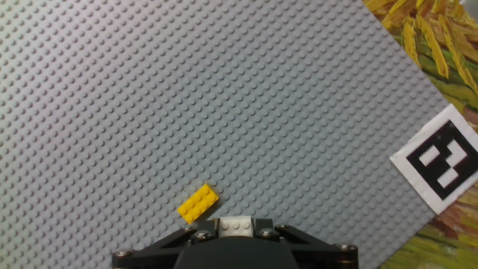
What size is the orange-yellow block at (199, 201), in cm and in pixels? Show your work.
Physical size ≈ 3.2 cm
Opposite edges: (182, 217), (212, 191)
Size in pixels = √((212 − 182)² + (217 − 191)²) = 40 px
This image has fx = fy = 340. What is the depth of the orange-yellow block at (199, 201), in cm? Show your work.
Depth = focal length × physical size / size in pixels = 340 × 3.2 / 40 = 27.2 cm
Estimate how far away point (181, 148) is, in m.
0.285
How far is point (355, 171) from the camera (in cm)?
28.8
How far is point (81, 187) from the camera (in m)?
0.284
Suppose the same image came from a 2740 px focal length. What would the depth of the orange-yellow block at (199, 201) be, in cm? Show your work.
Depth = focal length × physical size / size in pixels = 2740 × 3.2 / 40 = 219.2 cm
